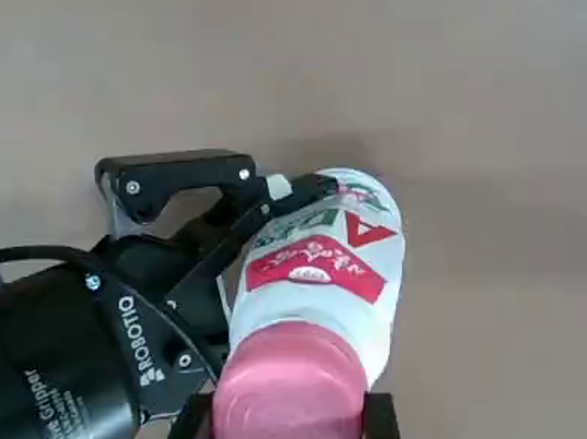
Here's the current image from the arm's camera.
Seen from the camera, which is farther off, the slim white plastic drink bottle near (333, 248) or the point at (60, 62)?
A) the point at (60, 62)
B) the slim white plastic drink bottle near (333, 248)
A)
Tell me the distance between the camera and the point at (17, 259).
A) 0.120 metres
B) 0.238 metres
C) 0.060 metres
B)
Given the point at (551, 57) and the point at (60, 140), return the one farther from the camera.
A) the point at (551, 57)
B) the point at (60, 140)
B)
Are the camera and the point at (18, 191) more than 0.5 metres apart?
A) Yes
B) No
B)
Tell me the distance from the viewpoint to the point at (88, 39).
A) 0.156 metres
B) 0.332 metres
B)
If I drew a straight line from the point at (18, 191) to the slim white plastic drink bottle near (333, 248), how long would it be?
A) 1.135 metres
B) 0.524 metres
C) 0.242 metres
C)
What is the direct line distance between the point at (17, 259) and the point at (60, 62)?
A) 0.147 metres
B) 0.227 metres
A)
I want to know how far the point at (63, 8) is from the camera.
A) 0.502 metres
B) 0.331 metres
B)
